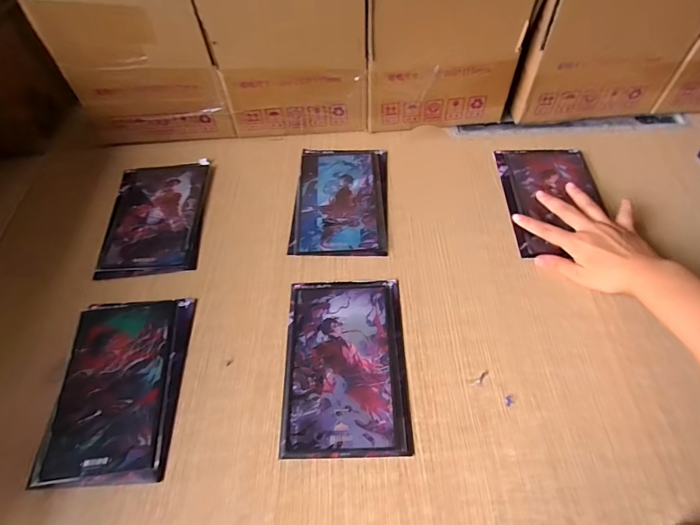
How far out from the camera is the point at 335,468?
36.7 centimetres

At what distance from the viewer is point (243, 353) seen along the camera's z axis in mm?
434

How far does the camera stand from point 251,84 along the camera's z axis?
54.8 centimetres

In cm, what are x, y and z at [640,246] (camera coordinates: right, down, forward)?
(30.8, -1.7, 42.6)

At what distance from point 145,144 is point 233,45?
0.775 ft

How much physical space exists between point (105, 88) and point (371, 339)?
0.487 metres

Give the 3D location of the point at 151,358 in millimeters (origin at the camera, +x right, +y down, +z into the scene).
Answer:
(-211, 103, 429)

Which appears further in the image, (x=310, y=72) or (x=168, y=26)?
(x=310, y=72)

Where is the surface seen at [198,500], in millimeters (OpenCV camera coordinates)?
(-136, 214, 361)

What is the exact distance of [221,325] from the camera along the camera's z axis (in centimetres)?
45.3

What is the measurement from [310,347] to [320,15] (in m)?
0.394

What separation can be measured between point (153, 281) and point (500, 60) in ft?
1.724

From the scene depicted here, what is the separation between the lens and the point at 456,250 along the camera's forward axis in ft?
1.618

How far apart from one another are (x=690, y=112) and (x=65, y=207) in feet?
3.084

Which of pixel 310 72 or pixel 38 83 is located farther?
pixel 38 83

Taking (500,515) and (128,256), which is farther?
(128,256)

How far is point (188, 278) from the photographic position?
48.8cm

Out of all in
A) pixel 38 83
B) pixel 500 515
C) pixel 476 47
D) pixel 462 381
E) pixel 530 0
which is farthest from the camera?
pixel 38 83

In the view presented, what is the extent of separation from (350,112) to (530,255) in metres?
0.323

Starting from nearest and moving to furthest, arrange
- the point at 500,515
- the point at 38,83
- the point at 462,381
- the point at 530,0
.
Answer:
the point at 500,515 < the point at 462,381 < the point at 530,0 < the point at 38,83

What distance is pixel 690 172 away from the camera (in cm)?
54.6

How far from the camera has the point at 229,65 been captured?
1.720 feet

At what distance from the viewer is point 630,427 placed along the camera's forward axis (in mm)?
374
